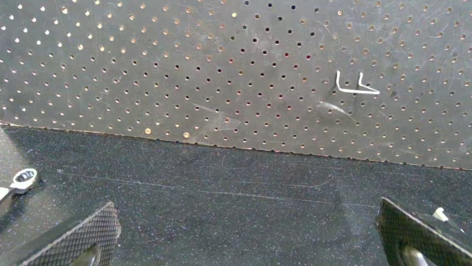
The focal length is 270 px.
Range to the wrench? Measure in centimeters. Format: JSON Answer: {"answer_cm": 29.5}
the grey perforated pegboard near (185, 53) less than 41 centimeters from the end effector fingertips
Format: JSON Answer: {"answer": true}
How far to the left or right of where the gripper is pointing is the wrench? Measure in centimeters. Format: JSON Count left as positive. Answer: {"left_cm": 24.8}
